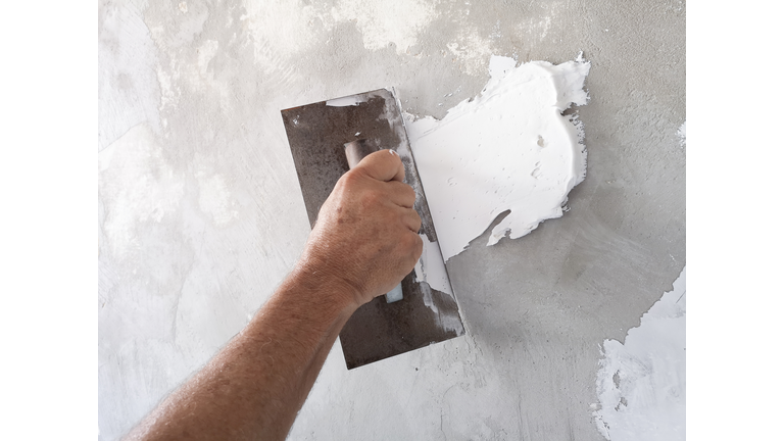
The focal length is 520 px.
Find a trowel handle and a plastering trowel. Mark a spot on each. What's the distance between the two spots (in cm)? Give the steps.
Trowel handle: pixel (353, 160), depth ~ 50.1 cm
Plastering trowel: pixel (320, 175), depth ~ 50.9 cm
Gap in the image plane ~ 3.6 cm
Depth gap = 50.9 - 50.1 = 0.8 cm
Total distance = sqrt(gap in the image plane**2 + depth gap**2) = sqrt(3.6**2 + 0.8**2) = 3.7 cm
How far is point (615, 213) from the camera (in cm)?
47.8
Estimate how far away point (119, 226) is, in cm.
64.8
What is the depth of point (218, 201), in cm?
60.5
